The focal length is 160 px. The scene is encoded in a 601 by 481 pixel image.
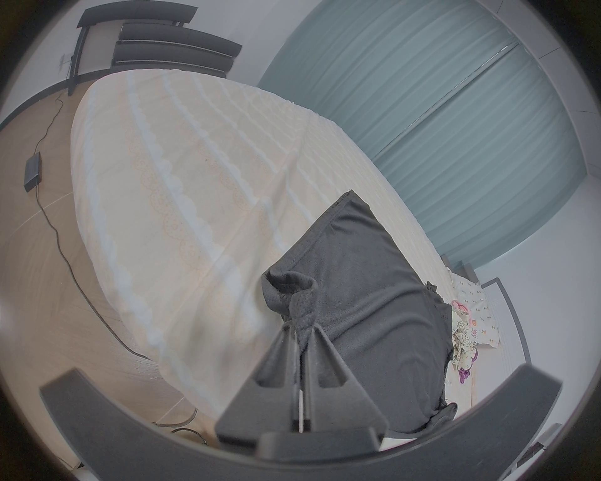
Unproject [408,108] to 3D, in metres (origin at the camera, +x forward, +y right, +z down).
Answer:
(1.004, 0.955, -1.161)

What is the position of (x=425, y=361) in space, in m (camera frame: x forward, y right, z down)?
(0.230, 0.257, 0.248)

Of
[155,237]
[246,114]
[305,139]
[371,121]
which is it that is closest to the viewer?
[155,237]

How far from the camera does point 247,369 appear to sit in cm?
9.6

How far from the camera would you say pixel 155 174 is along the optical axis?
0.394 feet

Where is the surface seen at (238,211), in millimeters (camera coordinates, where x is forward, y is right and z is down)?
(163, -64, -30)

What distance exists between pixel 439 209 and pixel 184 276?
6.109 feet

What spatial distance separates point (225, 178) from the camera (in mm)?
173

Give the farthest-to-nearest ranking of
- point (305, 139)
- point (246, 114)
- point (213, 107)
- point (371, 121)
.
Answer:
point (371, 121) → point (305, 139) → point (246, 114) → point (213, 107)

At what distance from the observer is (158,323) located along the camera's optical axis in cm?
8.1

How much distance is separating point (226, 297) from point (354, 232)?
0.246 meters

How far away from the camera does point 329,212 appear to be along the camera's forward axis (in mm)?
269

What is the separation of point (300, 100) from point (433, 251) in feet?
6.349

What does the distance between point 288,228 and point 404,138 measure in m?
1.615

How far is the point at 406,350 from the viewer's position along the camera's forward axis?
0.214 meters

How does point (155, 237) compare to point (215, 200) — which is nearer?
point (155, 237)

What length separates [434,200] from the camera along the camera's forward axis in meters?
1.247

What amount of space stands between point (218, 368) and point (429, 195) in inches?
71.13

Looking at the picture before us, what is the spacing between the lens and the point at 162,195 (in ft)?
0.388

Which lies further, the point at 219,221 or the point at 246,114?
the point at 246,114

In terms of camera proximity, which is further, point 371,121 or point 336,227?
point 371,121

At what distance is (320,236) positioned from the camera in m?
0.227

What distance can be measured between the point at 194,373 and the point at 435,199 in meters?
1.848
